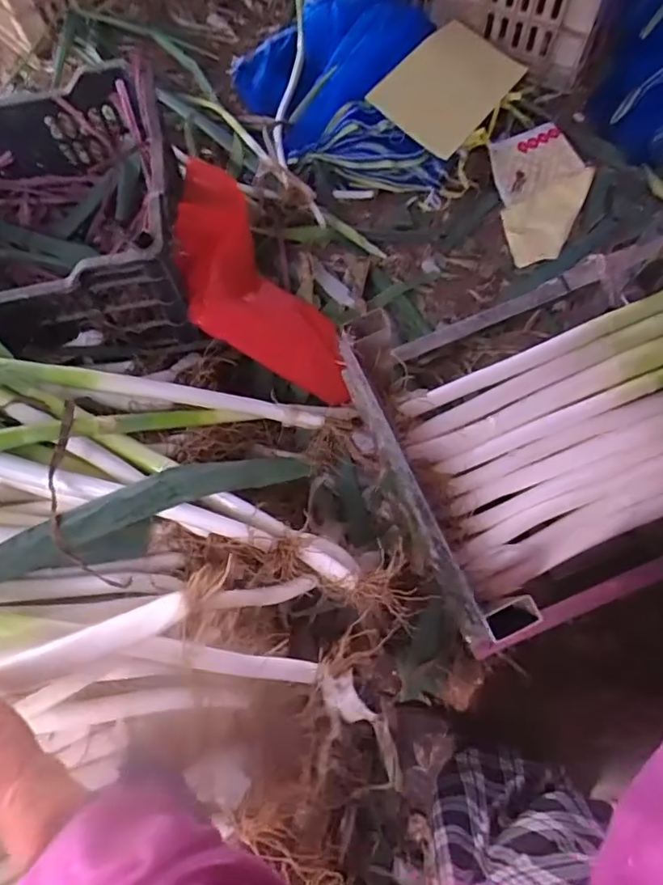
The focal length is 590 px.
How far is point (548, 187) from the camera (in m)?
0.979
